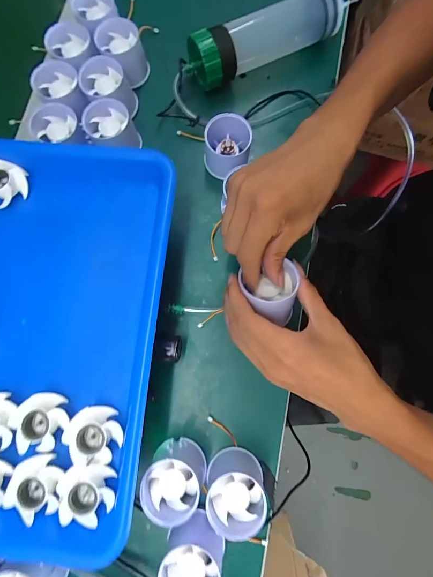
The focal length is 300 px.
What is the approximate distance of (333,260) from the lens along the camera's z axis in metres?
0.476

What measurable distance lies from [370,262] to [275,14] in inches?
13.81

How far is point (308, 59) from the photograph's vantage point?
38.8 cm

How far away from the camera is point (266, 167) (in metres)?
0.223

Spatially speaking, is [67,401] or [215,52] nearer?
[67,401]

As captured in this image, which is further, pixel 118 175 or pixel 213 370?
pixel 213 370

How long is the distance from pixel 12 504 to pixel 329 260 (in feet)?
1.507

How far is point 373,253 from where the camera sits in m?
0.461

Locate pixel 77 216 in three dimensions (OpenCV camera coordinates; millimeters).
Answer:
(-139, -74, 302)

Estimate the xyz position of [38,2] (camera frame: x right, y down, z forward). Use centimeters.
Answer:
(-65.4, -105.3, 105.5)

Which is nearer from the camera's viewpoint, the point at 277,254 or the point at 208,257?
the point at 277,254

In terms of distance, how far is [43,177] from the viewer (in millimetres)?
291

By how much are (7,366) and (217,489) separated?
0.218 meters

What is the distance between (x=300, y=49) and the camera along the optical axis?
1.239 feet

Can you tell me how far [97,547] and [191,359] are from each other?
6.48 inches

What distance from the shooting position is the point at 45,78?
34.3 cm

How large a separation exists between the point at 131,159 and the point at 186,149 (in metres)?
0.120

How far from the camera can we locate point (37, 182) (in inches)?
11.55

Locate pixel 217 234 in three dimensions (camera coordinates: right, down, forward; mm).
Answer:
(1, -65, 356)

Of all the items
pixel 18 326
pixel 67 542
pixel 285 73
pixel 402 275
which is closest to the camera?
pixel 67 542

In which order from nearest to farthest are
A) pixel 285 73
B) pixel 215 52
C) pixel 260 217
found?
pixel 260 217 < pixel 215 52 < pixel 285 73

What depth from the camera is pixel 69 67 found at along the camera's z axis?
337mm

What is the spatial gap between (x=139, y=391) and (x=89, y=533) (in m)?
0.105
